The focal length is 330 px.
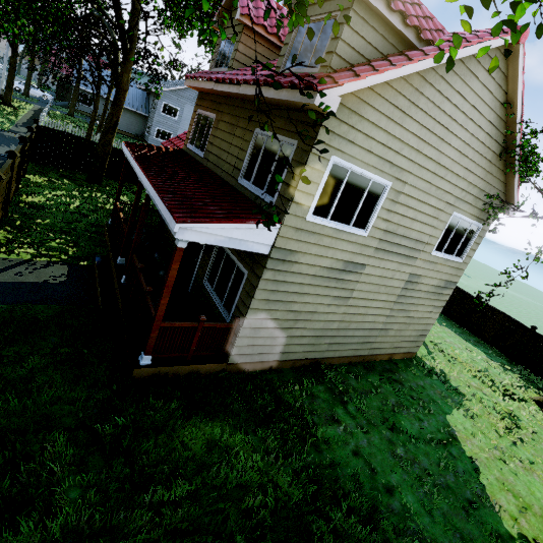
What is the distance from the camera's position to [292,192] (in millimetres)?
6347

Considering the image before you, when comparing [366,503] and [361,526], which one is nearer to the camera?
[361,526]

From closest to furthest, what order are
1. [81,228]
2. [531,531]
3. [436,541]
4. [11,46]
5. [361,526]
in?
[361,526] → [436,541] → [531,531] → [81,228] → [11,46]

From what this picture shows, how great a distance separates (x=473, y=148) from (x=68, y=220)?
13.5m

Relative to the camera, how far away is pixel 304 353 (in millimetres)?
8920

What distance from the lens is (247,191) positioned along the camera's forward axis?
7.85 metres

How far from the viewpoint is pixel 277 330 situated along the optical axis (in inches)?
314

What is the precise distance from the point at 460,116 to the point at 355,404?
24.9 ft

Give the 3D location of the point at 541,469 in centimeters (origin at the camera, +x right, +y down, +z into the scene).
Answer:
(738, 537, 882)

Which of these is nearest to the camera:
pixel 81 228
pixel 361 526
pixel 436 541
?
pixel 361 526

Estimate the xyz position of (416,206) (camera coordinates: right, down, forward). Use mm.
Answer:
(3793, -1693, 8212)

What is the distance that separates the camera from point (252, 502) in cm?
527

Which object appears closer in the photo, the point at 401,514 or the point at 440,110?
the point at 401,514

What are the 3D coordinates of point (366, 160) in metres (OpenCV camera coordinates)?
(2.04, -2.39, 6.73)

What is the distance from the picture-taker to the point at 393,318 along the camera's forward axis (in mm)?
10258

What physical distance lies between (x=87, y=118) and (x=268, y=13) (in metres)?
47.7

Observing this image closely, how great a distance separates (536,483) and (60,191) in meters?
19.5

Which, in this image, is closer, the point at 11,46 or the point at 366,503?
the point at 366,503

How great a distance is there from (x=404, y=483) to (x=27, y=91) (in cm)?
5374

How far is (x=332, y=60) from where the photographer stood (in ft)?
19.1

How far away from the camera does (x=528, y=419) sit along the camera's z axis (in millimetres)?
11129

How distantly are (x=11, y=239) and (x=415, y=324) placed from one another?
514 inches

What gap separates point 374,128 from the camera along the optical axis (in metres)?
6.44
